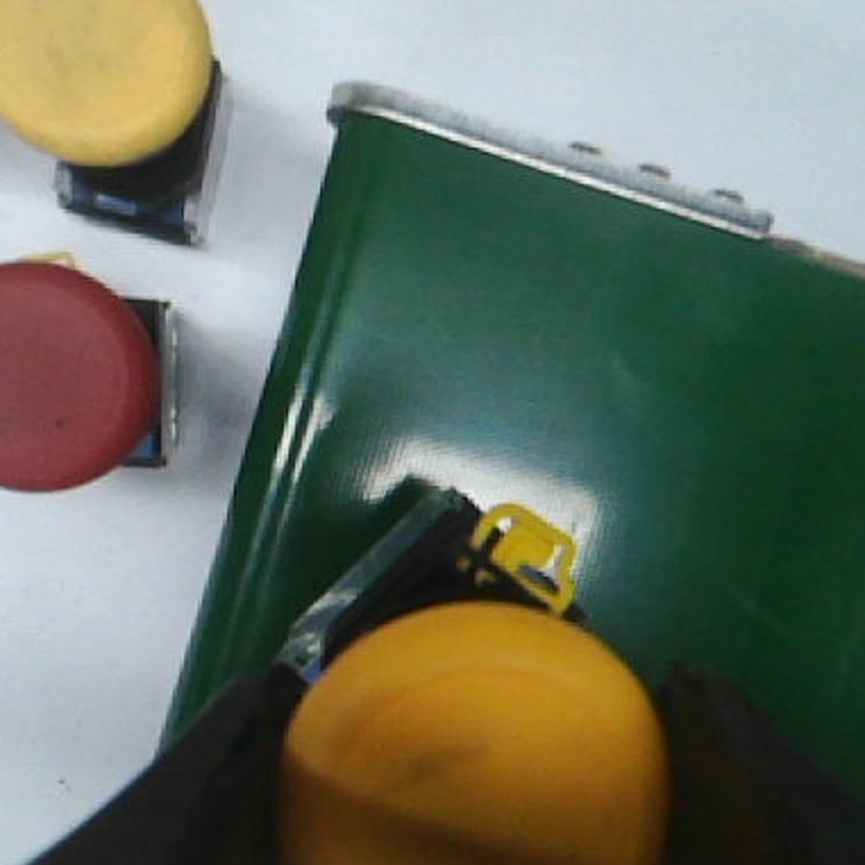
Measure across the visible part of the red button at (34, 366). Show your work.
Actual span ≈ 3.7 cm
Opposite edges: (34, 262), (34, 489)
Span in pixels = 489 - 262 = 227 px
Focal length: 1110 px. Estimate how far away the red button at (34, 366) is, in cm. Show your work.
Depth = focal length × actual span / span in pixels = 1110 × 3.7 / 227 = 18.1 cm
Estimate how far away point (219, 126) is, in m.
0.238
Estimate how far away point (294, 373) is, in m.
0.195
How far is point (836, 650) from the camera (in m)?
0.207
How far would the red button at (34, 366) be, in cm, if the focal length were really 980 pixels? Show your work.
Depth = focal length × actual span / span in pixels = 980 × 3.7 / 227 = 16.0 cm
